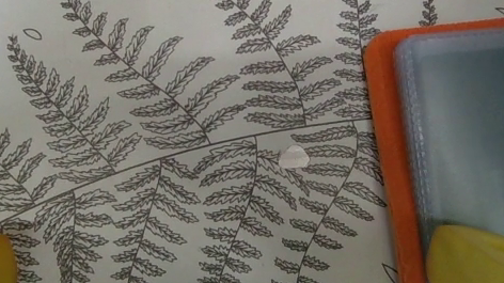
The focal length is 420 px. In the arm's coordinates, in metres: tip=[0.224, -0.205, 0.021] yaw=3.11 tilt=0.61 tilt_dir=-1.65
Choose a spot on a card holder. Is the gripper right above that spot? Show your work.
Card holder: pixel (466, 152)
Spot straight below the gripper: (219, 244)
Offset right in the picture ≈ 0.057 m
Offset up in the picture ≈ 0.022 m
Picture right, in the arm's axes = (cos(yaw), sin(yaw)) = (cos(3.11), sin(3.11)) = (-1.000, 0.032)
Picture up, in the arm's axes = (-sin(yaw), cos(yaw)) = (-0.032, -1.000)
Move = offset right × picture right + offset up × picture up = 0.057 × (-1.000, 0.032) + 0.022 × (-0.032, -1.000) = (-0.058, -0.020) m
New position = tip + move = (0.224, -0.205) + (-0.058, -0.020) = (0.166, -0.225) m
Length of the move = √((-0.058)² + (-0.020)²) = 0.061 m
Lined up (within 0.02 m)? 0.061 ≥ 0.02, so no
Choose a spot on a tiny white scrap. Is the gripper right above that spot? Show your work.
Tiny white scrap: pixel (295, 156)
Spot straight below the gripper: (219, 244)
Offset right in the picture ≈ 0.019 m
Offset up in the picture ≈ 0.022 m
Picture right, in the arm's axes = (cos(yaw), sin(yaw)) = (cos(3.11), sin(3.11)) = (-1.000, 0.032)
Picture up, in the arm's axes = (-sin(yaw), cos(yaw)) = (-0.032, -1.000)
Move = offset right × picture right + offset up × picture up = 0.019 × (-1.000, 0.032) + 0.022 × (-0.032, -1.000) = (-0.020, -0.021) m
New position = tip + move = (0.224, -0.205) + (-0.020, -0.021) = (0.204, -0.226) m
Length of the move = √((-0.020)² + (-0.021)²) = 0.029 m
Lined up (within 0.02 m)? 0.029 ≥ 0.02, so no
